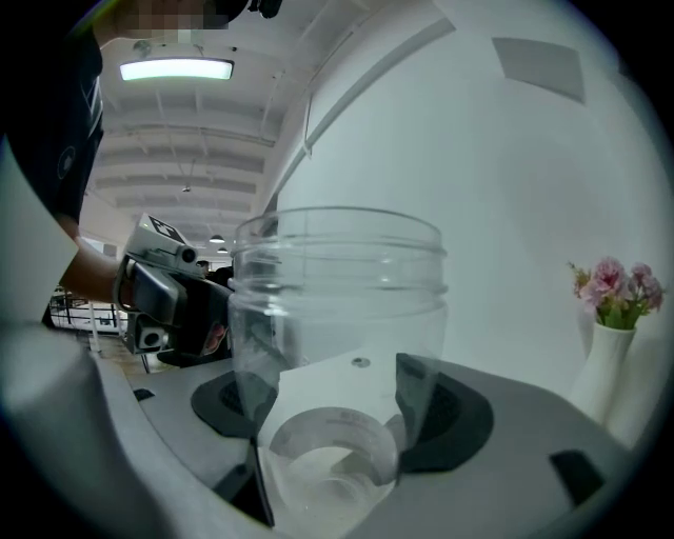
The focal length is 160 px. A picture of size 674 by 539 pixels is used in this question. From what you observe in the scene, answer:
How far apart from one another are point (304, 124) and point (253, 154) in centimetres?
251.3

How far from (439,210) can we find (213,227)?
23.709 ft

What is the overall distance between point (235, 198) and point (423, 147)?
5780mm

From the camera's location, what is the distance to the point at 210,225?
16.679ft

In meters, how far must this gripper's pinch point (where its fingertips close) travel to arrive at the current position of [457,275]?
0.42

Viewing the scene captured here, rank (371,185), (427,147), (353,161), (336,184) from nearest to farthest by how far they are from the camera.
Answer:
(427,147)
(371,185)
(353,161)
(336,184)

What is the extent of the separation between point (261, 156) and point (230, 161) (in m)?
0.76

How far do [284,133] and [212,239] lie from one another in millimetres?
5582

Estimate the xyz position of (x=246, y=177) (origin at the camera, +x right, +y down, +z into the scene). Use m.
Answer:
(-2.471, -2.539, 3.649)

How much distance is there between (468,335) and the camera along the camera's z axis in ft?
1.09

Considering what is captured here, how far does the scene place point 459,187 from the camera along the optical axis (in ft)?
1.15

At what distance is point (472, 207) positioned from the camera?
32.9 centimetres

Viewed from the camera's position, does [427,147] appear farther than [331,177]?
No

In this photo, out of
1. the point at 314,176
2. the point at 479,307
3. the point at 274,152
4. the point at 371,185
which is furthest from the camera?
the point at 274,152

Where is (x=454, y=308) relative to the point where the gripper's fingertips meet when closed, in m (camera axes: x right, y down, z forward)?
(0.327, 0.054, 0.265)

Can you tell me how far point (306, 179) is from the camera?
1186 mm

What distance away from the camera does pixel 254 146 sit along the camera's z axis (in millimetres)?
2450

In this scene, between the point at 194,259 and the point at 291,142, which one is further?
the point at 291,142

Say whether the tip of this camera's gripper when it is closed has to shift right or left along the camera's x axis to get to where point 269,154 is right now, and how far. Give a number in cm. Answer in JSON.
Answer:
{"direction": "left", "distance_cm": 145.1}

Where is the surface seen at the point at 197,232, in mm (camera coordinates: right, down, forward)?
(-5606, -1523, 5076)

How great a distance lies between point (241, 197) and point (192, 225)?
2.66 meters

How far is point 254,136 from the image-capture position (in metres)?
2.02

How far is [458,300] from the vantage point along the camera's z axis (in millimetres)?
363

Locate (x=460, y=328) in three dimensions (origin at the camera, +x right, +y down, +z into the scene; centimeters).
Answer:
(33.2, 15.9, 35.0)

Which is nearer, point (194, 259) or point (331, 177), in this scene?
point (194, 259)

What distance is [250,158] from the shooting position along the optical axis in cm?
296.2

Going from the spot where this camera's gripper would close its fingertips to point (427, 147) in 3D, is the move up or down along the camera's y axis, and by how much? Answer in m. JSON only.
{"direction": "up", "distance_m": 0.463}
